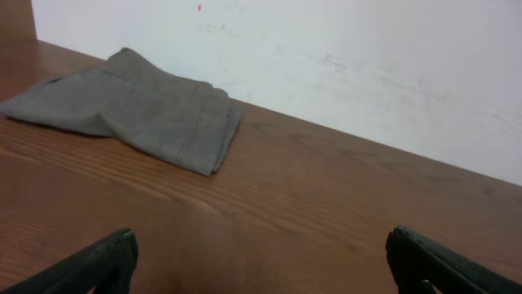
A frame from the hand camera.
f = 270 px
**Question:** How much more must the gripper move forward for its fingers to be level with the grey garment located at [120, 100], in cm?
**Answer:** 31.8 cm.

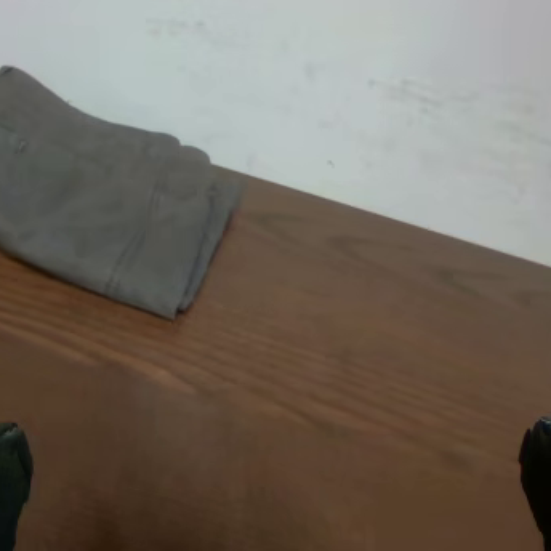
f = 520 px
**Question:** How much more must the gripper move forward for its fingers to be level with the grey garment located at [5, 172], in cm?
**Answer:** 32.1 cm.

